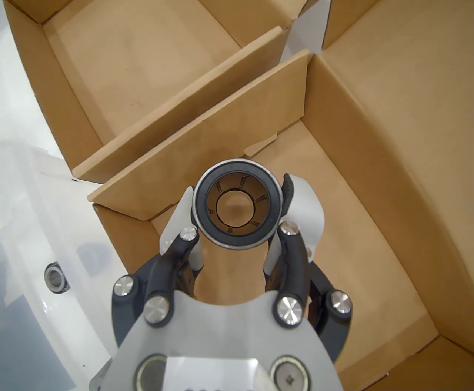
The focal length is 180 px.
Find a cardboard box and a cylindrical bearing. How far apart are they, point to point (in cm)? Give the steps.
Cardboard box: at (119, 75), depth ≈ 20.9 cm
Cylindrical bearing: at (246, 177), depth ≈ 10.1 cm
Difference across the image ≈ 19.8 cm
Depth difference = 20.9 − 10.1 = 10.8 cm
Straight-line distance = √(difference across the image² + depth difference²) = √(19.8² + 10.8²) = 22.6 cm
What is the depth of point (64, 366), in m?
0.202
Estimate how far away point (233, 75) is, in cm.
13.9
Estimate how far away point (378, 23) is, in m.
0.093
